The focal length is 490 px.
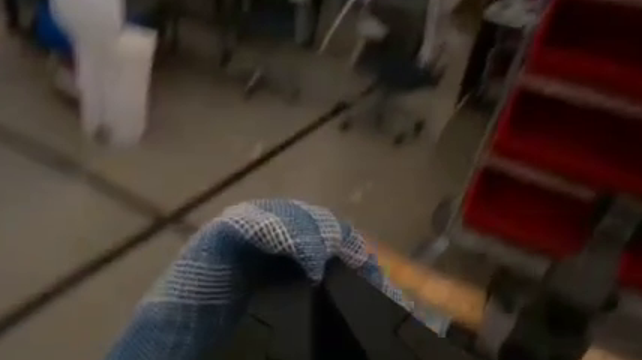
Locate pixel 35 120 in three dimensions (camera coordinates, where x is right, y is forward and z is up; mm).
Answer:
(-1715, 2762, 358)

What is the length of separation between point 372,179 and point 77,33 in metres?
1.825

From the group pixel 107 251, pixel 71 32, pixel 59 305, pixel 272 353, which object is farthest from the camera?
pixel 71 32

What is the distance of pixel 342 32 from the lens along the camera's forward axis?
15.942 ft

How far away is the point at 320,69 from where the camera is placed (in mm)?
4533

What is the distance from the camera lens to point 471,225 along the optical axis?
211.5 cm

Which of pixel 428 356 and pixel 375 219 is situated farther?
pixel 375 219

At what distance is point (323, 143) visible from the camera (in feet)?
10.716

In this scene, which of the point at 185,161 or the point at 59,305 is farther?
the point at 185,161

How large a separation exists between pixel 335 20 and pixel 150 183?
3.040 meters

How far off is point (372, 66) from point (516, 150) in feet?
5.286

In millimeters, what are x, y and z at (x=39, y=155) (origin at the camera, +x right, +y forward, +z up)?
(-1506, 2464, 134)

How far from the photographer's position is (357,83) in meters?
4.416

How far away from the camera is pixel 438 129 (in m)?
3.836

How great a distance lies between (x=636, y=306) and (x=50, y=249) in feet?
7.624

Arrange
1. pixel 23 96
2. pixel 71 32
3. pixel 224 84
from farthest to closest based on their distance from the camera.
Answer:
pixel 224 84, pixel 23 96, pixel 71 32

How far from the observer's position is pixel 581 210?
6.676 ft

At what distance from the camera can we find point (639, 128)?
187.7cm

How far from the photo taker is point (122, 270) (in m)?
1.882

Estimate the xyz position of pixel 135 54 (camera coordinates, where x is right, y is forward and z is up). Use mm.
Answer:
(-980, 2497, 662)

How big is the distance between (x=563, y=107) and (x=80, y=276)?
6.535 feet

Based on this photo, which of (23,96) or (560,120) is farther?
(23,96)

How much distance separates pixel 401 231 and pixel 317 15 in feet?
6.626
